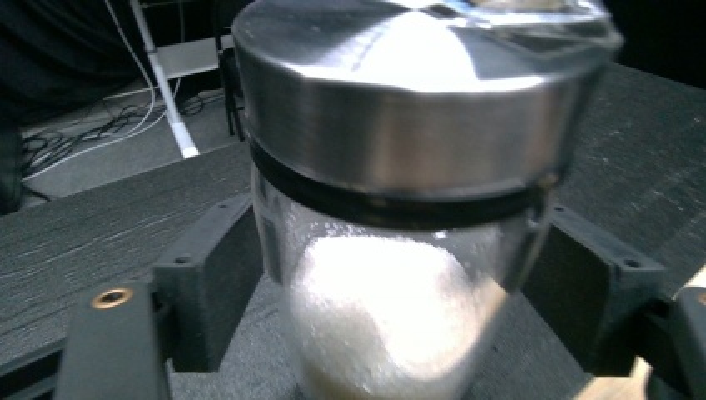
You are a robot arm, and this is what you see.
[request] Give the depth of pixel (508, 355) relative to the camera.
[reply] 11.9 in
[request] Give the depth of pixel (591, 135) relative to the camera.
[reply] 22.4 in
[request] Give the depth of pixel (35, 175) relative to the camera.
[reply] 59.3 in
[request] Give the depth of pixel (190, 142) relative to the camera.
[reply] 65.3 in
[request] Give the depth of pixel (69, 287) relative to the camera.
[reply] 14.7 in
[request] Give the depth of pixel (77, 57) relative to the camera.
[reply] 65.8 in
